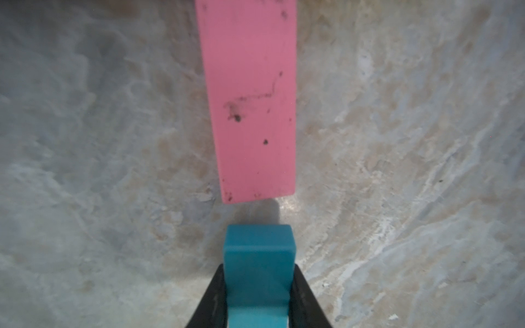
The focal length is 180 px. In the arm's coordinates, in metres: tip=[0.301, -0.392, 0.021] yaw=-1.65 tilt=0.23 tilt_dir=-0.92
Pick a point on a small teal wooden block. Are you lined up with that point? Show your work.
Small teal wooden block: at (257, 244)
Spot straight below the gripper: (259, 270)
Offset right in the image ≈ -0.002 m
Offset up in the image ≈ 0.026 m
Image right, in the arm's axes = (cos(yaw), sin(yaw)) = (cos(-1.65), sin(-1.65)) = (-0.079, -0.997)
Image up, in the arm's axes = (-sin(yaw), cos(yaw)) = (0.997, -0.079)
Move = offset right * image right + offset up * image up = -0.002 * (-0.079, -0.997) + 0.026 * (0.997, -0.079) = (0.026, 0.000) m
Target = tip + move = (0.301, -0.392) + (0.026, 0.000) = (0.327, -0.392) m
Length of the move = sqrt(0.026^2 + 0.000^2) = 0.026 m
Lined up (within 0.02 m)? 0.026 >= 0.02, so no
